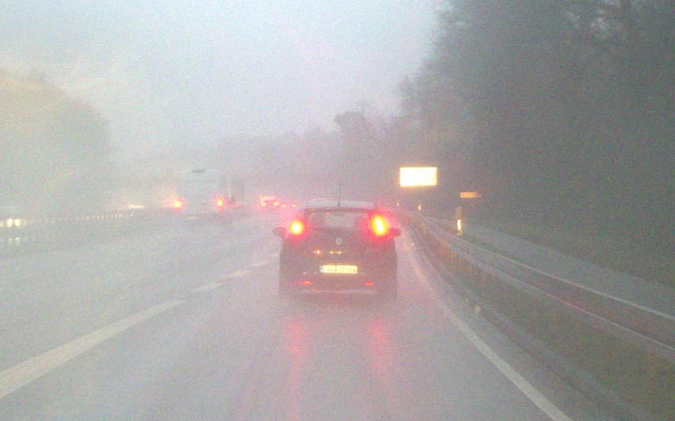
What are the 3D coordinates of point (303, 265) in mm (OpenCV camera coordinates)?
(-452, 732, 27136)

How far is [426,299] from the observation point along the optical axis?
89.5ft

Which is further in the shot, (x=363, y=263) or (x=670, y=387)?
(x=363, y=263)

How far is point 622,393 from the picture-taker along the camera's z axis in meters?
15.4

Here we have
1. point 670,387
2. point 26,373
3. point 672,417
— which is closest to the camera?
point 672,417

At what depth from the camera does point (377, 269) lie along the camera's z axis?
89.6 ft

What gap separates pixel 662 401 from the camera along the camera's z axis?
14226 millimetres

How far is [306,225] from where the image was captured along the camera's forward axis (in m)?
27.4

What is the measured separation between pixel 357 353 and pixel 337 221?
1793mm

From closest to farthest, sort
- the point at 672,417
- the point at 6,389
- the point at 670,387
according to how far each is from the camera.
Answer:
the point at 672,417 → the point at 670,387 → the point at 6,389

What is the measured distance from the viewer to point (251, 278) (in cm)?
2727

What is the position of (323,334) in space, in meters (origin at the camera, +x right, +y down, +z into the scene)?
(-0.19, 1.66, 27.18)

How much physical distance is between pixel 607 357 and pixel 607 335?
181 cm

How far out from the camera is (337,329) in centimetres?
2723

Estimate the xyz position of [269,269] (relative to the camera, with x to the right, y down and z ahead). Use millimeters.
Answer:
(-908, 792, 27277)

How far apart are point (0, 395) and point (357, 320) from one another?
12.6 m

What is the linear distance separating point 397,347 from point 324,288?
126 centimetres

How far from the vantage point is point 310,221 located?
27.3 metres

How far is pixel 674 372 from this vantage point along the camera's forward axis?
1662cm

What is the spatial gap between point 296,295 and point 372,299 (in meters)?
1.01

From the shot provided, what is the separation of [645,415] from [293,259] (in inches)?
533

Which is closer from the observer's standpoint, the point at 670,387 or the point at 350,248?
the point at 670,387

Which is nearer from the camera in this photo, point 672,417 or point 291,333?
point 672,417
